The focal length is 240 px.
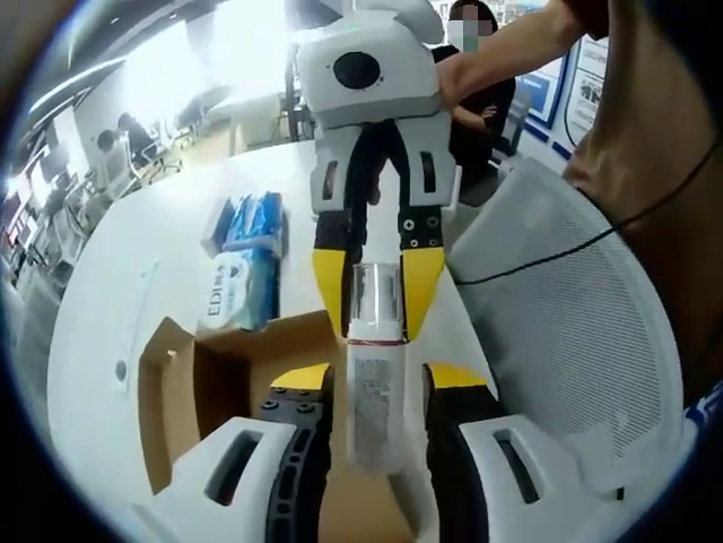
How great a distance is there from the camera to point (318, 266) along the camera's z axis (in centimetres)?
13.3

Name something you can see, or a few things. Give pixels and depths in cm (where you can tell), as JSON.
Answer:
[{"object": "open cardboard shoe box", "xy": [215, 379], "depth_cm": 19.2}, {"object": "white table", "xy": [124, 294]}, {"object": "grey mesh chair", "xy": [565, 328]}]

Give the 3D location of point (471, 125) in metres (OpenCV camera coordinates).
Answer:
(0.430, -0.596, 0.839)

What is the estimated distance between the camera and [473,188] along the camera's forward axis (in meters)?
1.05

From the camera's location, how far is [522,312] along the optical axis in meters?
0.27

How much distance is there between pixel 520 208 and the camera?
10.31 inches

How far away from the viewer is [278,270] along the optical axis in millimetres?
354

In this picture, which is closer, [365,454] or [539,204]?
[365,454]

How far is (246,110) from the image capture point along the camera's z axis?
1.58 metres

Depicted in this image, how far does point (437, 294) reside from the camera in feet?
1.11

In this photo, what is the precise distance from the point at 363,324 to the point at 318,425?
0.187 feet

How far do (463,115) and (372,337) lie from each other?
1.06 metres

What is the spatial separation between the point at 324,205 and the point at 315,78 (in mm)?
74

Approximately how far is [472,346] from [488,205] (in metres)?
0.20

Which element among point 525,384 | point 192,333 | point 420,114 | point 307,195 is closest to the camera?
point 420,114

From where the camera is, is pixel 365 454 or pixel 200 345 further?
pixel 200 345

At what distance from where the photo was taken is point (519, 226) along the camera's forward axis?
267 millimetres

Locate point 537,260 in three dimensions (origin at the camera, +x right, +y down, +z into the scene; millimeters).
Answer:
(205, -4, 245)
